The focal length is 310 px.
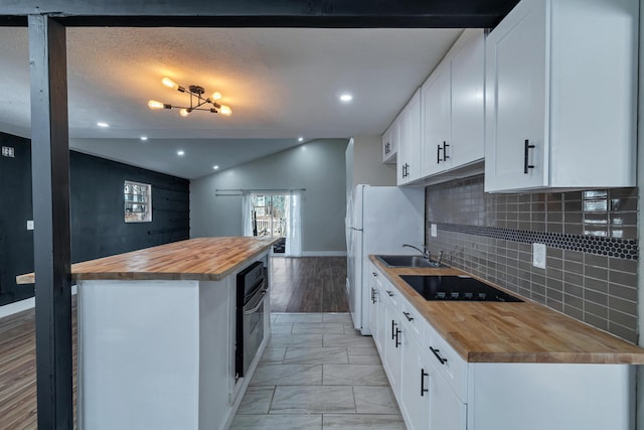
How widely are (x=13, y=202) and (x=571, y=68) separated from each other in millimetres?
5538

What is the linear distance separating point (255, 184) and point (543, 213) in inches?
333

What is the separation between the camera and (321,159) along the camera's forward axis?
9.09 meters

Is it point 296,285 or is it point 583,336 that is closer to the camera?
point 583,336

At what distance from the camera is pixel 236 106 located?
2.85 meters

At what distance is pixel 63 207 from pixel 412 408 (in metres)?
1.92

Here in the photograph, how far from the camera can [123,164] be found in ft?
20.7

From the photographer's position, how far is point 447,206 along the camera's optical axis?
2.60 meters

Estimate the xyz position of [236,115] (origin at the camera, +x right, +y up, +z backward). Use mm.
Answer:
(-852, 998, -3121)

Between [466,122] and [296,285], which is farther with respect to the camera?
[296,285]

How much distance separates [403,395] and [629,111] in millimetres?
1704

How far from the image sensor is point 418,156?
2354mm

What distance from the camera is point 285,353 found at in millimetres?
2865

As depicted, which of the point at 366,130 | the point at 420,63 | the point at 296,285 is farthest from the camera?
the point at 296,285

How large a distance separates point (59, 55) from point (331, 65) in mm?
1401

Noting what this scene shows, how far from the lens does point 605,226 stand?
1148 millimetres

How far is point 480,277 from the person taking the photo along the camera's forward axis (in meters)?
2.04

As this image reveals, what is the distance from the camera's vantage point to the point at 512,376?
1.03 meters

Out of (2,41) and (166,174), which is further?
(166,174)

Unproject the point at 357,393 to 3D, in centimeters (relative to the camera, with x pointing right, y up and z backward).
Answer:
(26, -129, -226)

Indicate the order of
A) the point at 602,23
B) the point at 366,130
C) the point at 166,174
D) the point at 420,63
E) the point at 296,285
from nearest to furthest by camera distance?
the point at 602,23 → the point at 420,63 → the point at 366,130 → the point at 296,285 → the point at 166,174

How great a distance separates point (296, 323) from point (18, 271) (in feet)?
12.0

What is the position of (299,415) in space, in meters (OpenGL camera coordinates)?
(-0.15, -1.31, -2.04)
